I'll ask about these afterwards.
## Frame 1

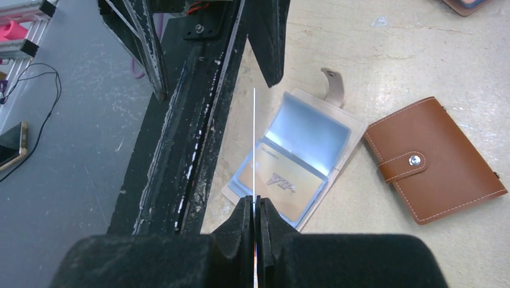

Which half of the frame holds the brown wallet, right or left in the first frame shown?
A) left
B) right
B
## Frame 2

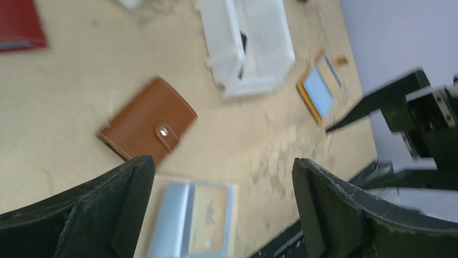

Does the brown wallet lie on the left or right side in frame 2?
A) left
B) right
A
